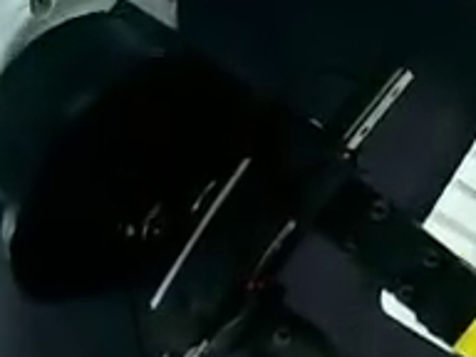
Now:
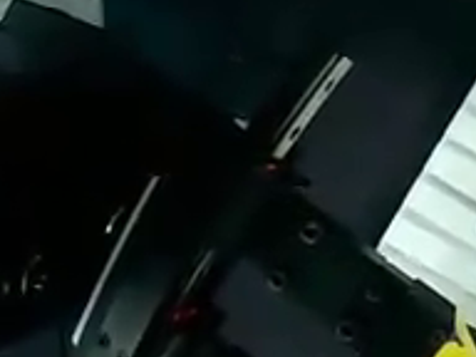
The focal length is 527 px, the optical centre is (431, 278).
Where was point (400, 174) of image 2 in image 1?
[432, 181]
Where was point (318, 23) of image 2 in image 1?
[358, 46]
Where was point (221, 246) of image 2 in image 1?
[303, 209]
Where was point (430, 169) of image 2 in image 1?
[459, 177]
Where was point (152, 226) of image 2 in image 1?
[243, 191]
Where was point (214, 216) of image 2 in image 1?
[300, 183]
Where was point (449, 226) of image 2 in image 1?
out of view
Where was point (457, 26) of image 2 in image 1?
out of view
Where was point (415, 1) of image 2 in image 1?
[445, 27]
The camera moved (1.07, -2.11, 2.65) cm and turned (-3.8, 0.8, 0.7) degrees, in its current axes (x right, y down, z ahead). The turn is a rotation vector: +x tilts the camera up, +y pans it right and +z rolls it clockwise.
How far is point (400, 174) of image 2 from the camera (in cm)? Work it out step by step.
Same point in image 1: (432, 181)
Lens distortion: small
Without the rotation = (432, 181) rotated by (3.8, -0.8, -0.7) degrees = (423, 144)
Parallax in y = 144 − 174 = -30 px
Pixels from centre = 144 − 278 = -134 px
Depth = (focal length × move down − pixels from centre × move ahead) ÷ parallax = (527 × (-2.11) − (-134) × 2.65) ÷ (-30) = (-1111.97 − (-355.1)) ÷ (-30) = -756.87 ÷ (-30) = 25.2 cm
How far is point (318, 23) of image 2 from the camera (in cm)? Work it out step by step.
Same point in image 1: (358, 46)
Lens distortion: too large to triangulate
Depth by eye ≈ 24.9 cm
